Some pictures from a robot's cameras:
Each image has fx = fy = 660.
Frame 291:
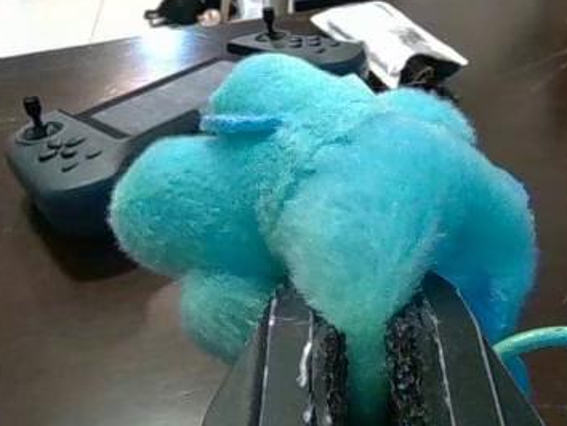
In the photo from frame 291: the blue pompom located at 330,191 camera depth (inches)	3.6
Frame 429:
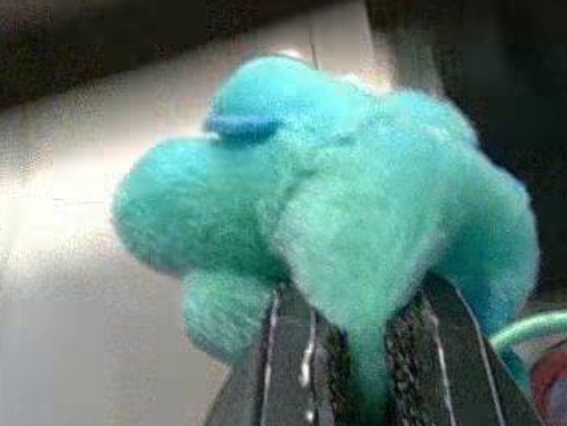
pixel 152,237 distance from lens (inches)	4.5
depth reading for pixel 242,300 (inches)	4.0
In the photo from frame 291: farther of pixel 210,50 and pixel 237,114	pixel 210,50
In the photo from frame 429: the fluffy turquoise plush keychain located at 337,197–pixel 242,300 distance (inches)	0.9
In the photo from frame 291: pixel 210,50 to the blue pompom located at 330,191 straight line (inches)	17.1
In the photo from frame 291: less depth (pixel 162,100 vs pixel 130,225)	pixel 130,225
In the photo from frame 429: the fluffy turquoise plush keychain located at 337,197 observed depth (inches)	3.6
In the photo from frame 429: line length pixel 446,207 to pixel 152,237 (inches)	2.0
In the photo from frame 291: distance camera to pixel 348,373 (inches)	3.2
